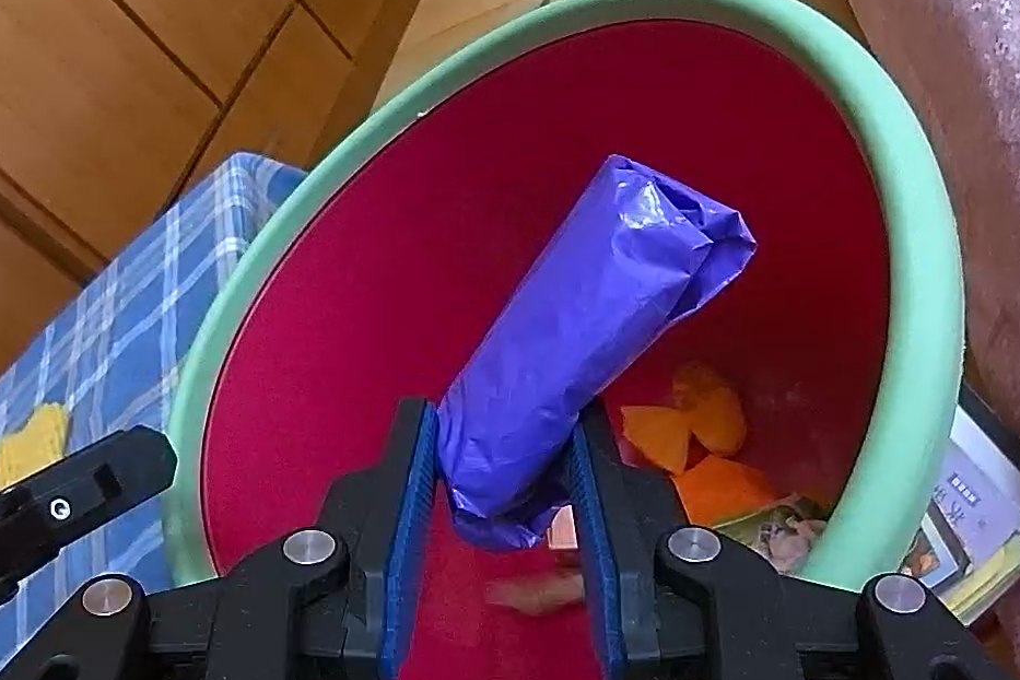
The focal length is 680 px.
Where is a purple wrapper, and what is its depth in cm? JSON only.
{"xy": [593, 327], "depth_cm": 10.7}
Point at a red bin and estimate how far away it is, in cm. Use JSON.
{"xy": [904, 196], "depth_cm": 11.2}
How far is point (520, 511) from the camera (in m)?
0.113
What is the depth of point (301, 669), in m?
0.059
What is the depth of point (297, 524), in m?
0.224
